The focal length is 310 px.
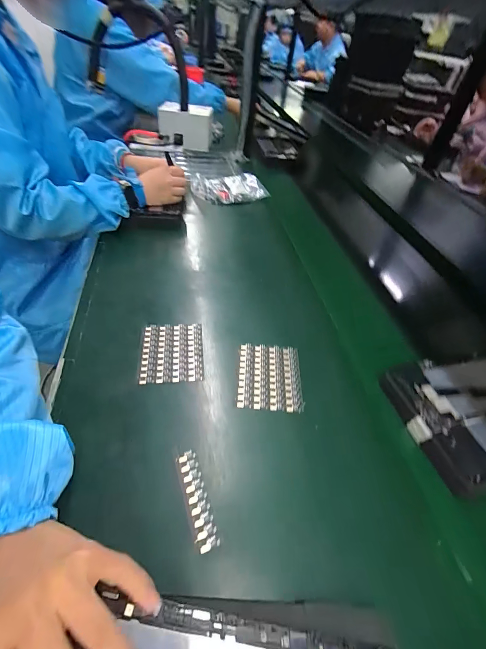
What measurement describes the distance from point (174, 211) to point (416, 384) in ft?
1.75

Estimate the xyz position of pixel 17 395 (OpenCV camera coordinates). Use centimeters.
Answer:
(-19.8, 6.2, 27.2)

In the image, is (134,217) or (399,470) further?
(134,217)

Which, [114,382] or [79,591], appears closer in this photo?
[79,591]

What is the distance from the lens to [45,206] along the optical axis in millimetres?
500

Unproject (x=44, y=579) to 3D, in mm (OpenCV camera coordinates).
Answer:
(-119, 153, 186)

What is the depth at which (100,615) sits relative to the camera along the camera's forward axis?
0.631 feet

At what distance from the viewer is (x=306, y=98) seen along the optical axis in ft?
5.73

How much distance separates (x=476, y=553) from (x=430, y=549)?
43 millimetres

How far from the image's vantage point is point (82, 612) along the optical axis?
191mm

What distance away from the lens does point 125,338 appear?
16.77 inches

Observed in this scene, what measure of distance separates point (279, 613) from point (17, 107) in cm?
65.4

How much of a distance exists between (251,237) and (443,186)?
33.06 inches

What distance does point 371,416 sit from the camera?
0.44 m

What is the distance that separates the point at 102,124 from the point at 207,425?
115.4cm

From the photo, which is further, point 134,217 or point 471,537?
point 134,217

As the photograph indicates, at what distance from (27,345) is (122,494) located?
0.583ft

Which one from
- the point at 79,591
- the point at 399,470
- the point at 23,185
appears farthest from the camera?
the point at 23,185

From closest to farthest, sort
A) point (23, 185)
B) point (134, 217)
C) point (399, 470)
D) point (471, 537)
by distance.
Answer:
point (471, 537) → point (399, 470) → point (23, 185) → point (134, 217)

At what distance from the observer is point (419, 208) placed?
1133 mm

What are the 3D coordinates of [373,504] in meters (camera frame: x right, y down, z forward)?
(0.172, 0.237, 0.409)

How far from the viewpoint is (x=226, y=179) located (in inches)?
31.39

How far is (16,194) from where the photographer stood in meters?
0.46
